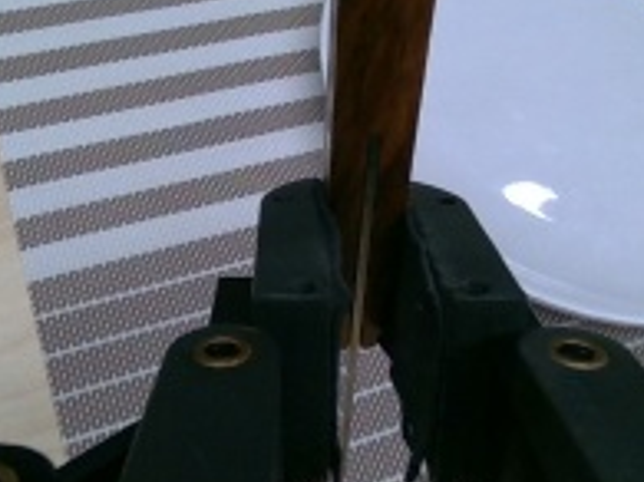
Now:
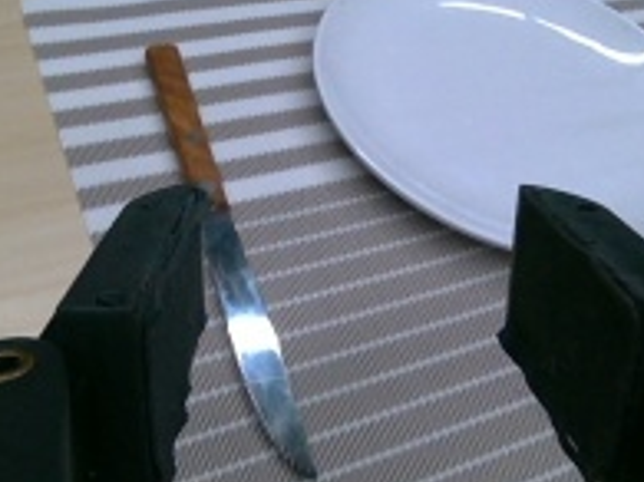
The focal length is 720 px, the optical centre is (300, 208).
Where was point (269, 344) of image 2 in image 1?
hidden
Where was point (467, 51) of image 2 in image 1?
[521, 15]
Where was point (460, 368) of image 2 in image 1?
hidden
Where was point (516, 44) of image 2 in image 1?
[586, 5]
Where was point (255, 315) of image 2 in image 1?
hidden
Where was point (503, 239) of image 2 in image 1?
[554, 297]
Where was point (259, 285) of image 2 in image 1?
hidden
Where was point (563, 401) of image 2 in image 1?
on the gripper
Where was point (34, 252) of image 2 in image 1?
out of view
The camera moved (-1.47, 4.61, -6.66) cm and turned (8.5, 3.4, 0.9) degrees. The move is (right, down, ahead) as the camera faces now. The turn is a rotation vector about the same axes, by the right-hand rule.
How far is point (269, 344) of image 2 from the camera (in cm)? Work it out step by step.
In image 1: hidden, so can't triangulate
Depth by eye ≈ 25.3 cm
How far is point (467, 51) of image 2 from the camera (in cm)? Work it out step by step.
In image 1: (521, 15)
Lens distortion: small
Corrected for the turn = (521, 15) rotated by (-8.5, -3.4, -0.9) degrees = (467, 125)
Disparity in y = 125 − 51 = 74 px
Pixels from centre = 125 − 208 = -83 px
Depth = (focal length × move down − pixels from centre × move ahead) ÷ disparity = (720 × 4.61 − (-83) × (-6.66)) ÷ 74 = (3319.2 − 552.78) ÷ 74 = 2766.42 ÷ 74 = 37.4 cm
